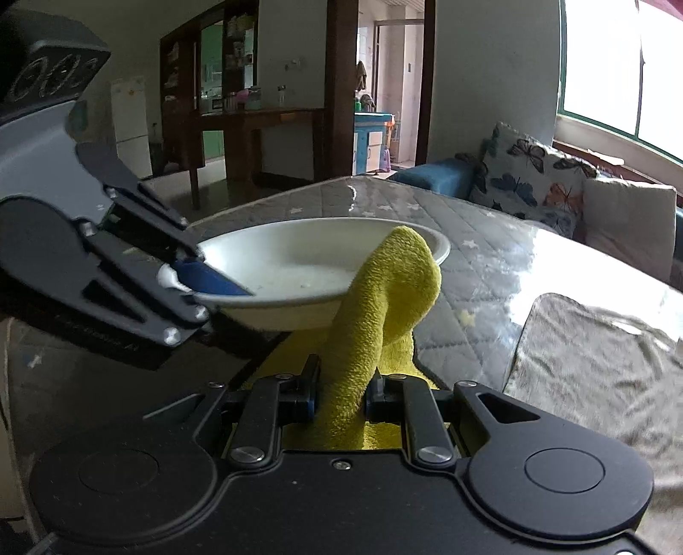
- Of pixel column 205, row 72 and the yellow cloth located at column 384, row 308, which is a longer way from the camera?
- Pixel column 205, row 72.
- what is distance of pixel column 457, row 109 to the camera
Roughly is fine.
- 162 cm.
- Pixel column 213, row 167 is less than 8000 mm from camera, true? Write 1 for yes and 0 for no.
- 1
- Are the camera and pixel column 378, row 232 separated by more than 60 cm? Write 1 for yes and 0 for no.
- 0
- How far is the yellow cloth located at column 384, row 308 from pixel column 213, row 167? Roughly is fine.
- 406 cm.
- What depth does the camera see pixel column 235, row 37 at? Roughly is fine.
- 234 cm.
